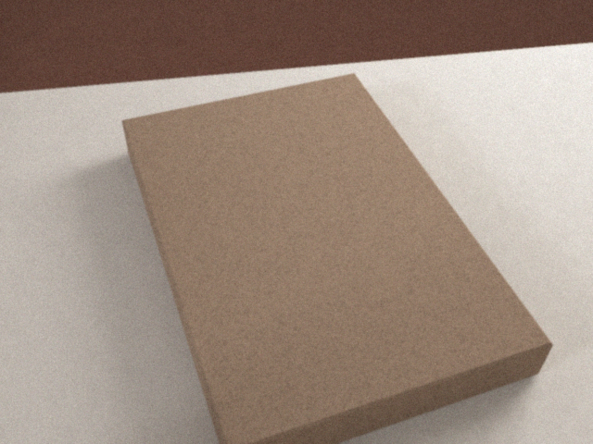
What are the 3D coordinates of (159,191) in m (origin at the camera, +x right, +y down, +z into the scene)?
(-0.055, -0.012, 0.279)

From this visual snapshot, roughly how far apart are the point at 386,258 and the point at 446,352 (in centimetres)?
4.3

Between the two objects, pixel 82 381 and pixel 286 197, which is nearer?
pixel 82 381

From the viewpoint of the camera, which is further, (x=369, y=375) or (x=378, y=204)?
(x=378, y=204)

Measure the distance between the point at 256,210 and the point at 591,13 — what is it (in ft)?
9.705

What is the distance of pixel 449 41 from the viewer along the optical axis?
105.15 inches

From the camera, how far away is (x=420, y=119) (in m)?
0.345

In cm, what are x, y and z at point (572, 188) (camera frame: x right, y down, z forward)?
(12.4, -1.5, 31.4)

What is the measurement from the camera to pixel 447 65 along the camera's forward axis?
0.379 metres

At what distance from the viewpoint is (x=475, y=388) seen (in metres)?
0.235

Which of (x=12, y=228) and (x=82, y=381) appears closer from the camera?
(x=82, y=381)

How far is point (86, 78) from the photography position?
2.460 m

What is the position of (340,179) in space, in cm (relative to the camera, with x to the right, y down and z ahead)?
(1.8, -1.7, 28.5)

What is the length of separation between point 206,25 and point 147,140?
99.95 inches

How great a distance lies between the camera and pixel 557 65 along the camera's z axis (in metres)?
0.381

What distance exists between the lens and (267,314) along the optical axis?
238mm

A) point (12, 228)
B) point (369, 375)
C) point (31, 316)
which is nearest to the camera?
point (369, 375)

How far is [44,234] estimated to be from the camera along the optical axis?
28.8 cm

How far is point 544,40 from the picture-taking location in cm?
268.8

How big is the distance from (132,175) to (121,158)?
0.042ft

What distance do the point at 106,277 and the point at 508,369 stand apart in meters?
0.153

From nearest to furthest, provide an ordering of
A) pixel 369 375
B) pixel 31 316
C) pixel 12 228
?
pixel 369 375 < pixel 31 316 < pixel 12 228

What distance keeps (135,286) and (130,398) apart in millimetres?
49
